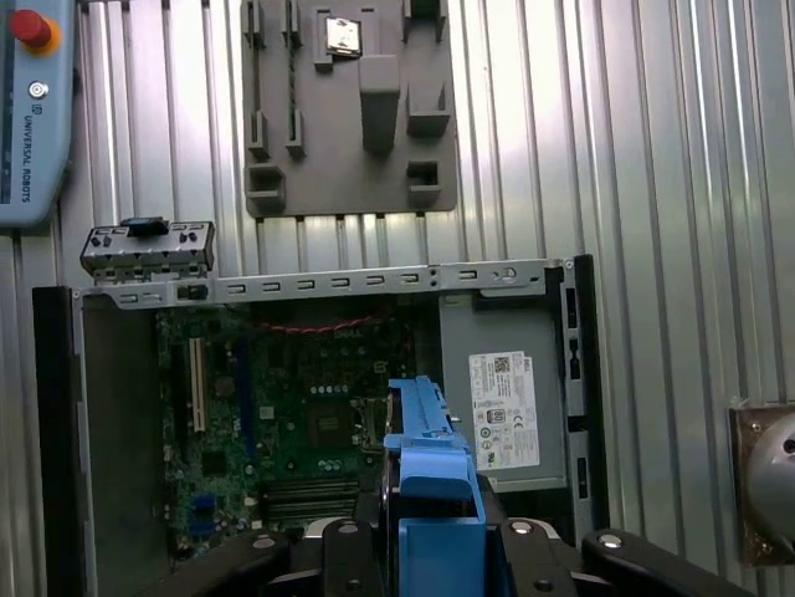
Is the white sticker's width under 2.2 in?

yes

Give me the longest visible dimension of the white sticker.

3.1 in

